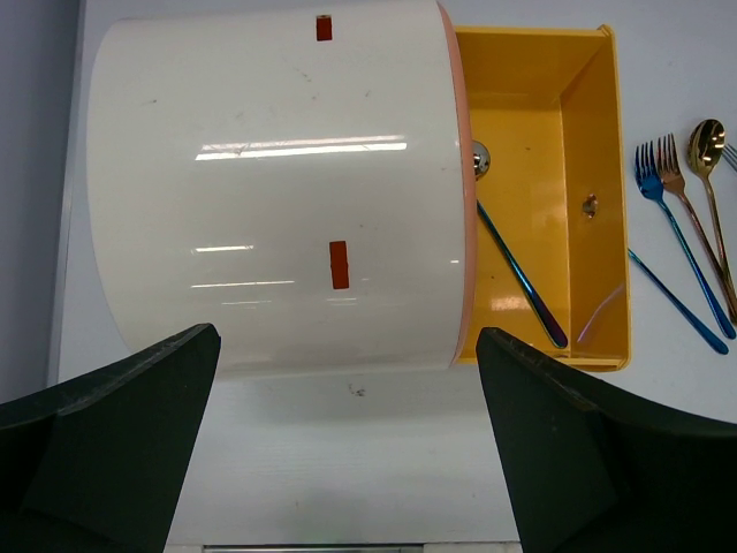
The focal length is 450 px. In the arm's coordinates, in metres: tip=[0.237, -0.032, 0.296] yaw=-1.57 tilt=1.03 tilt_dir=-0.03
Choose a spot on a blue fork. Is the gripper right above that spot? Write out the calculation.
Blue fork: at (646, 173)
Where the gripper would land: (345, 339)
Offset right in the picture ≈ 0.306 m
Offset up in the picture ≈ 0.173 m
Picture right, in the arm's axes = (cos(yaw), sin(yaw)) = (cos(-1.57), sin(-1.57)) = (0.001, -1.000)
Picture up, in the arm's axes = (-sin(yaw), cos(yaw)) = (1.000, 0.001)
Move = offset right · picture right + offset up · picture up = 0.306 · (0.001, -1.000) + 0.173 · (1.000, 0.001) = (0.173, -0.306) m
Target = tip + move = (0.237, -0.032) + (0.173, -0.306) = (0.410, -0.338) m
Distance to move = √(0.173² + (-0.306)²) = 0.352 m
Lined up (within 0.02 m)? 0.352 ≥ 0.02, so no
